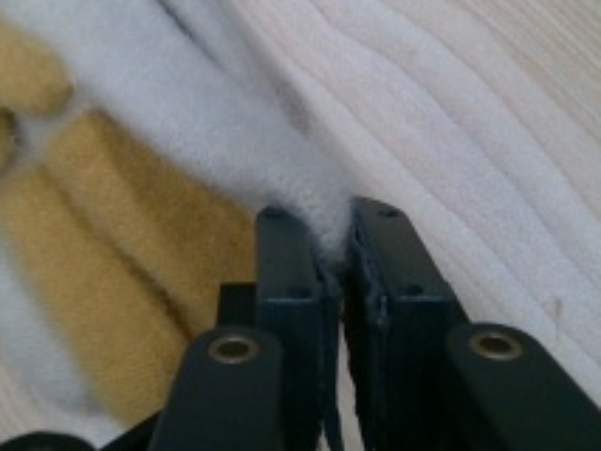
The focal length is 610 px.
Prompt: From where this photo was taken, how far away is the point at 390,224? Measure in centimeters. Leave out the unit.
Response: 9.6

Prompt: Depth order question: does the point at 545,241 come after the point at 38,300 going away from the camera?
Response: Yes

Prompt: What's the depth of the point at 486,12 in this frame? Measure in centimeters. Leave out the unit.
Response: 17.0

